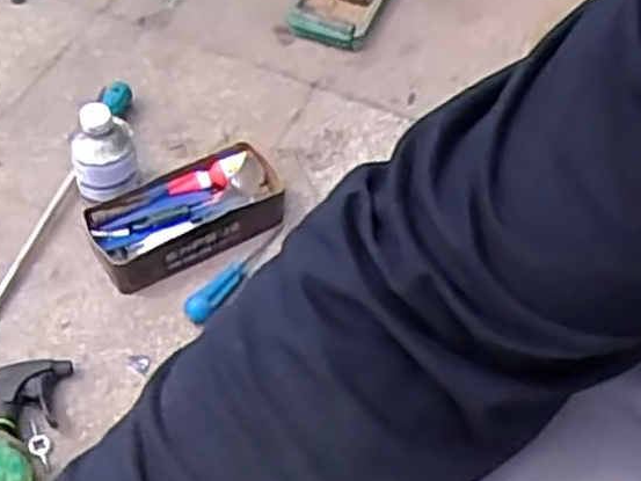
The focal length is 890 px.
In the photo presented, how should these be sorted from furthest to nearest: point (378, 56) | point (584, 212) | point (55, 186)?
point (378, 56) → point (55, 186) → point (584, 212)

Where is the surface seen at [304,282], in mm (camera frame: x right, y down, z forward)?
(-6, 15, 322)

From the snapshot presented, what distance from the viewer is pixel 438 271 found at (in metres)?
0.314

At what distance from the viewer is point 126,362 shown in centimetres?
79.9

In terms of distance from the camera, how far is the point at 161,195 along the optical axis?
886 millimetres

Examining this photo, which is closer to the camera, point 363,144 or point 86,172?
point 86,172

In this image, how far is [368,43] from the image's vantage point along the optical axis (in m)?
1.099

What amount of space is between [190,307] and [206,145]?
22.2 centimetres

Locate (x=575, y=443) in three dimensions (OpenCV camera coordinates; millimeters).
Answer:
(103, 83, 372)

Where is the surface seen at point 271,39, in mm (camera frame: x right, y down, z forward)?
(-60, -242, 1085)

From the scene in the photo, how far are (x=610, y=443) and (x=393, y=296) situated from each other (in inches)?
4.85

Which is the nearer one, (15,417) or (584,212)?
(584,212)

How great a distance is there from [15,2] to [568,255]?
3.125 feet

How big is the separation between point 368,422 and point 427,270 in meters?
0.059

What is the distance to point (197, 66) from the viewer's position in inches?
41.23

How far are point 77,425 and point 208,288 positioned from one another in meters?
0.176

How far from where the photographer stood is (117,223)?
2.810ft

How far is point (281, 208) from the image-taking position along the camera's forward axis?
911mm

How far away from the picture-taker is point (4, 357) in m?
0.786

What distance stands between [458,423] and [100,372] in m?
0.510

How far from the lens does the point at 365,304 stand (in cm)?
32.0

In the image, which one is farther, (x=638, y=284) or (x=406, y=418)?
(x=406, y=418)

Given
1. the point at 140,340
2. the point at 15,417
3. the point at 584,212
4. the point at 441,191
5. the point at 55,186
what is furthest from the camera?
the point at 55,186
